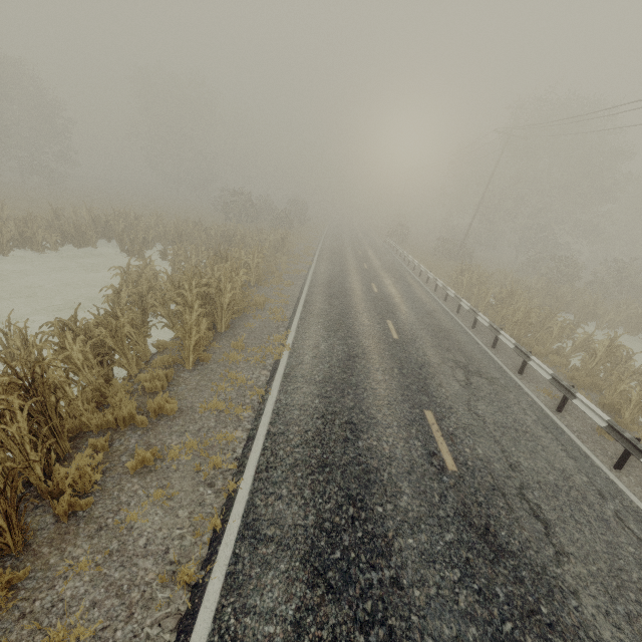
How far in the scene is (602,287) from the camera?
24.6m

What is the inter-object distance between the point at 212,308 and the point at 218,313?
238 millimetres

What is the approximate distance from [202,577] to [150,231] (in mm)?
19561

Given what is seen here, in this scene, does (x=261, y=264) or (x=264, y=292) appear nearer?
(x=264, y=292)

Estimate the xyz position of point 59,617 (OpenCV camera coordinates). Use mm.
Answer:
(-2806, 3183, 3447)

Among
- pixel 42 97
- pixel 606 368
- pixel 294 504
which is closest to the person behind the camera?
pixel 294 504

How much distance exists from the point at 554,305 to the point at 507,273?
467cm

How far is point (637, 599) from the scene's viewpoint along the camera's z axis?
432 centimetres

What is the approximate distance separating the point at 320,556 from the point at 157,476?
112 inches

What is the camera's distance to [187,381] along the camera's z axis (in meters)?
7.64

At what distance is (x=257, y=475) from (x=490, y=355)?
9.60 m

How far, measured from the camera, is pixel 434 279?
65.4 ft

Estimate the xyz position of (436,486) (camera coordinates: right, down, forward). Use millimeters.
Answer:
(1995, 2841, 5527)

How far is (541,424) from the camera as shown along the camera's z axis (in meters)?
7.91

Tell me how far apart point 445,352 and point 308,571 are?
27.8 ft

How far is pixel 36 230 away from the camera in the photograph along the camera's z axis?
1540 cm

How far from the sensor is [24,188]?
108 ft

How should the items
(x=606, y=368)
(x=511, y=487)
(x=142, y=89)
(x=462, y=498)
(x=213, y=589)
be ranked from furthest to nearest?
1. (x=142, y=89)
2. (x=606, y=368)
3. (x=511, y=487)
4. (x=462, y=498)
5. (x=213, y=589)

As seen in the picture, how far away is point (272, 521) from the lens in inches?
181

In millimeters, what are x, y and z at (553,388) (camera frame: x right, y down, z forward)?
(7449, 2172, 10297)

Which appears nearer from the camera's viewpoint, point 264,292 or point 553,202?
point 264,292

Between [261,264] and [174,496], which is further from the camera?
[261,264]
